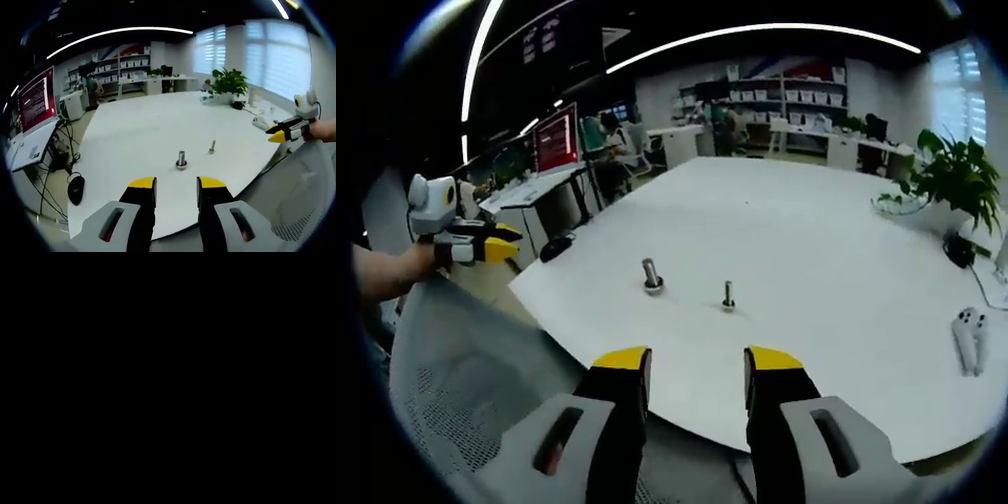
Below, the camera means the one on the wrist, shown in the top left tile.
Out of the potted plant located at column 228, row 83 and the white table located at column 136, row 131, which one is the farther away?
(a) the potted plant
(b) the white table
a
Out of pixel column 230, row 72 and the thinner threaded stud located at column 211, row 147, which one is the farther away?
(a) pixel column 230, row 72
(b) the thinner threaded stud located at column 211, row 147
a
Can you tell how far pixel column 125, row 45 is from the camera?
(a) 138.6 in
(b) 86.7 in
a
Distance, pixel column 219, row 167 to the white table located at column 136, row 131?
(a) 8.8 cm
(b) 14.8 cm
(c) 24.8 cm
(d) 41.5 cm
d
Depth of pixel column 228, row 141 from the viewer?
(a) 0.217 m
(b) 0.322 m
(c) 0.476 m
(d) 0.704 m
c
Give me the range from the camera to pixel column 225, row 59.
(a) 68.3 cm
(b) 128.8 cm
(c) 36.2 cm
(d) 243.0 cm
d
